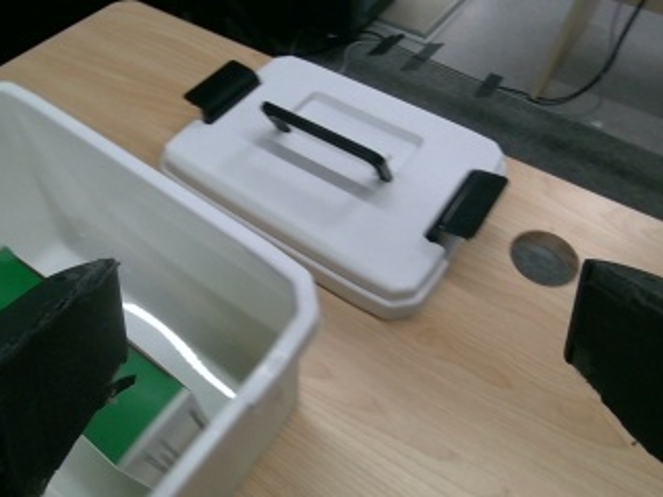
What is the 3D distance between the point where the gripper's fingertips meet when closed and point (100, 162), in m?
0.168

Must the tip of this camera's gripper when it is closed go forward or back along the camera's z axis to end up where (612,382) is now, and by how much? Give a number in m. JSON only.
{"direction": "back", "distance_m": 0.034}

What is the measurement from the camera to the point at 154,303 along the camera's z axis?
0.971 ft

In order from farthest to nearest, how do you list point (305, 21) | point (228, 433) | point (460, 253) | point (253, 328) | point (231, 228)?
point (305, 21)
point (460, 253)
point (253, 328)
point (231, 228)
point (228, 433)

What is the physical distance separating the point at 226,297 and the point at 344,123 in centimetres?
21.3

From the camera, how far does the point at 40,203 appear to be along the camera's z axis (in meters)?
0.299

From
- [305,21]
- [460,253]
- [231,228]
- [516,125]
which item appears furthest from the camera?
[305,21]

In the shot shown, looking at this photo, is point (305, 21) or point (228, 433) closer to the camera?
point (228, 433)

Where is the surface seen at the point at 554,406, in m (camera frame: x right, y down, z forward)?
(0.135, 0.096, 0.279)

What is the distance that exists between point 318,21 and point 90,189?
4.905ft

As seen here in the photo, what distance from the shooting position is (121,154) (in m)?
0.211

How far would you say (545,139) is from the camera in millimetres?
1323

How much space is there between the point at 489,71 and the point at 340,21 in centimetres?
52.4

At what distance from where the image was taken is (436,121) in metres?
0.378

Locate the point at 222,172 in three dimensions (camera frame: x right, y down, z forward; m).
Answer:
(-0.083, -0.058, 0.339)

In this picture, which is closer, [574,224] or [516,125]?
[574,224]

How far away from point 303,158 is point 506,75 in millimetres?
1374

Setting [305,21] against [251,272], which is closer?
[251,272]

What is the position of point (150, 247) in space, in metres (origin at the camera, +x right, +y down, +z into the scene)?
(-0.104, -0.001, 0.253)

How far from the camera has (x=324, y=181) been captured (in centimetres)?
33.7

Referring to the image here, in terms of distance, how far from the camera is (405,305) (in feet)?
0.973

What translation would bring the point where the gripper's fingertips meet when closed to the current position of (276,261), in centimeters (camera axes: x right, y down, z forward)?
(-2.5, -0.1, 6.8)

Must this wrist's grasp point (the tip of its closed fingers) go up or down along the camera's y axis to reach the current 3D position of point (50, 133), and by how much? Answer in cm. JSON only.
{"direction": "up", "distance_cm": 7.0}

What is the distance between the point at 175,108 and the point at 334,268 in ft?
0.798

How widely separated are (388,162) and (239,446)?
23.8cm

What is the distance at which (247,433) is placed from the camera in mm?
194

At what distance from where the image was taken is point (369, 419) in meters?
0.270
